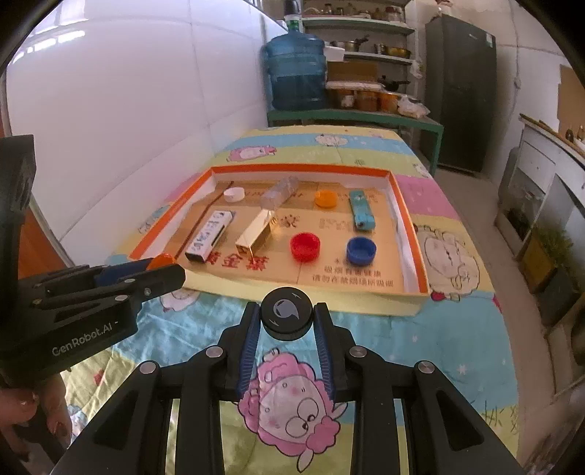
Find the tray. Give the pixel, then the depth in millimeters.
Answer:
[304,167], 333 millimeters

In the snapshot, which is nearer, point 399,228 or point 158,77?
point 399,228

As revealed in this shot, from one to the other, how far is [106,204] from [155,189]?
115 millimetres

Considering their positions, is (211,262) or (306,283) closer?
(306,283)

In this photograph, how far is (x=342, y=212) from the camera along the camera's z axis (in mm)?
279

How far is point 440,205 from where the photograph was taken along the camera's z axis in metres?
0.288

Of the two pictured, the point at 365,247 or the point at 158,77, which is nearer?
the point at 365,247

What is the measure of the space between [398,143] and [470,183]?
1572 millimetres

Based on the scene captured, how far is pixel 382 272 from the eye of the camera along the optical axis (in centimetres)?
20.8

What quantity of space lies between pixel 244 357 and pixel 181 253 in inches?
8.18

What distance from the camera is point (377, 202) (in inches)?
11.34

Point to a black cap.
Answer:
[287,313]

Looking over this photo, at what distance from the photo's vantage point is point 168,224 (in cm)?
27.3

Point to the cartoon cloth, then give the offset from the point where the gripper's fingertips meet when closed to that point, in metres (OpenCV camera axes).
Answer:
[457, 322], offset (0.154, 0.030, 0.028)

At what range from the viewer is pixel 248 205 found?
305 mm

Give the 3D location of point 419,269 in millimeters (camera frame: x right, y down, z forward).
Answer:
(115, 17, 174)

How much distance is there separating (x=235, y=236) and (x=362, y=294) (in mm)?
162

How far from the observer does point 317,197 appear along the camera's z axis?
11.34 inches

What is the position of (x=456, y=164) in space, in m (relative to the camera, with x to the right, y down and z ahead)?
(1.532, -0.775, 1.523)

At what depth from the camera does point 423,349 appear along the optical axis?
0.147 m
